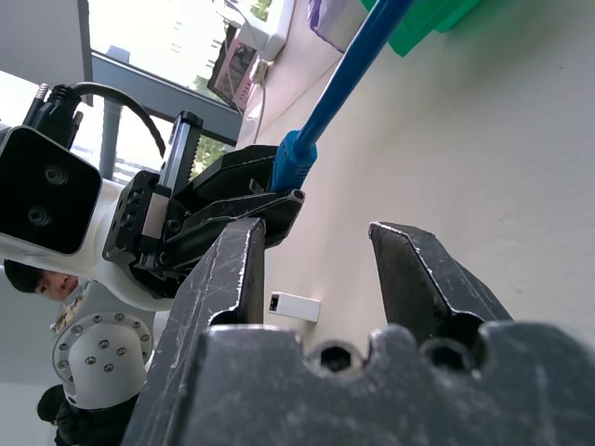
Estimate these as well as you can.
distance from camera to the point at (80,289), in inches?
8.8 inches
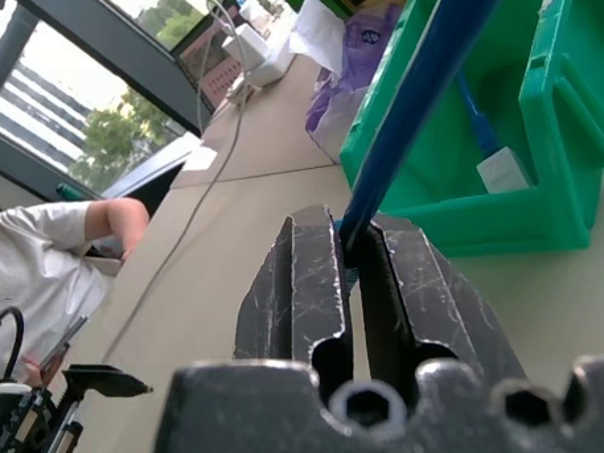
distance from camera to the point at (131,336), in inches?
23.4 inches
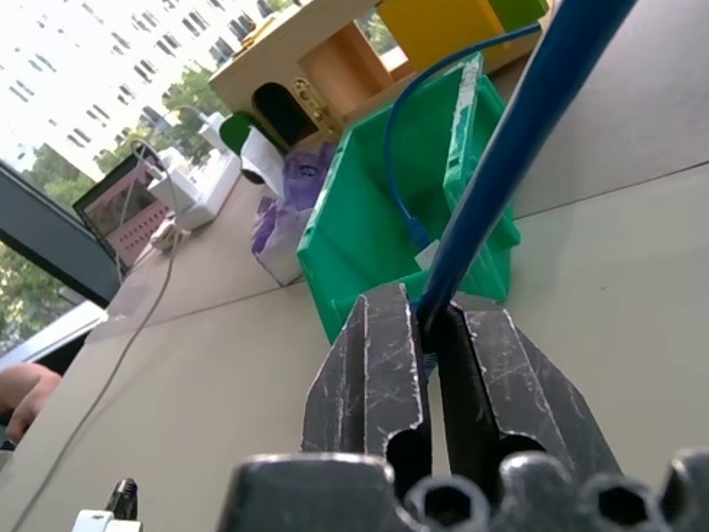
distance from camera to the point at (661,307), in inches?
10.0 inches
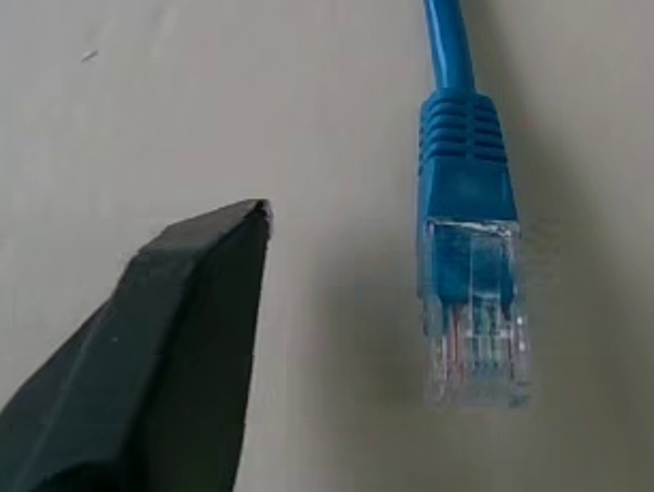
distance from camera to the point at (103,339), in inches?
2.8 inches
